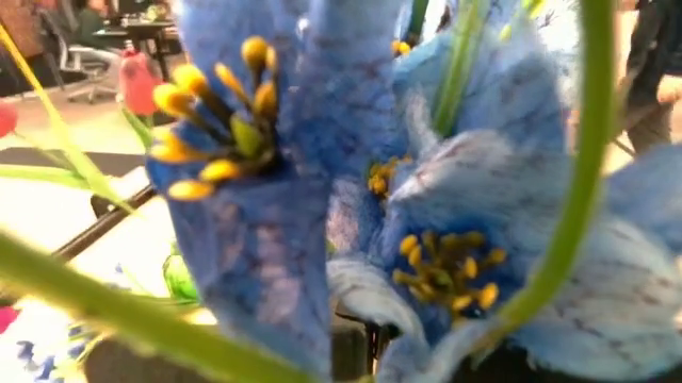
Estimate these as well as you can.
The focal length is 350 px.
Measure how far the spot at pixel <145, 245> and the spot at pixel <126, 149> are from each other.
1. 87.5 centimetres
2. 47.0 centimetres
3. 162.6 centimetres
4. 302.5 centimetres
4.
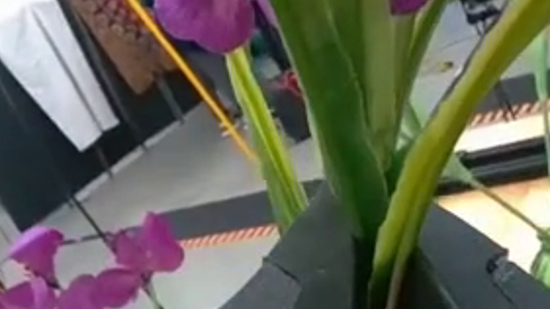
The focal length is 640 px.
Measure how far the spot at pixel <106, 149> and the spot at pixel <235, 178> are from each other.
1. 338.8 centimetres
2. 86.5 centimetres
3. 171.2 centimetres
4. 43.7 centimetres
3.
